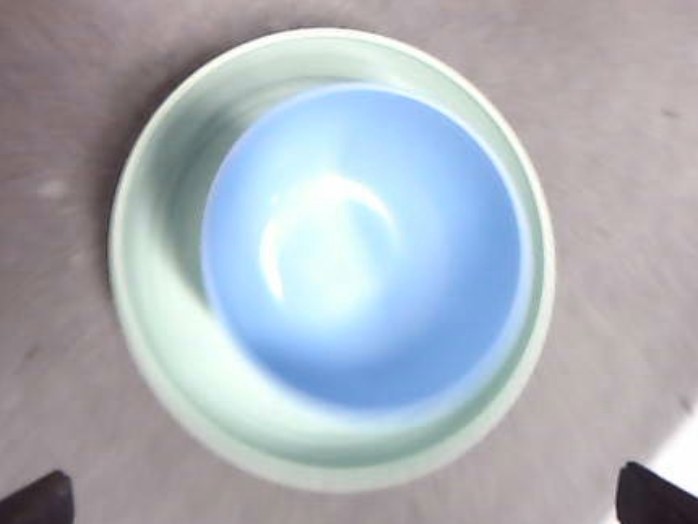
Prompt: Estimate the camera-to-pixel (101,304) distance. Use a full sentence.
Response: From the viewpoint of this photo, pixel (101,304) is 31.3 cm away.

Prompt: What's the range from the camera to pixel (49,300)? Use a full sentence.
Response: In camera coordinates, pixel (49,300) has a depth of 30.7 cm.

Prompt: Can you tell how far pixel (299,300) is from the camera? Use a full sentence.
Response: From the viewpoint of this photo, pixel (299,300) is 33.3 cm away.

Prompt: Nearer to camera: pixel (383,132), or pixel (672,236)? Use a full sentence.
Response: Weighing pixel (383,132) against pixel (672,236) for camera distance, the nearer is pixel (383,132).

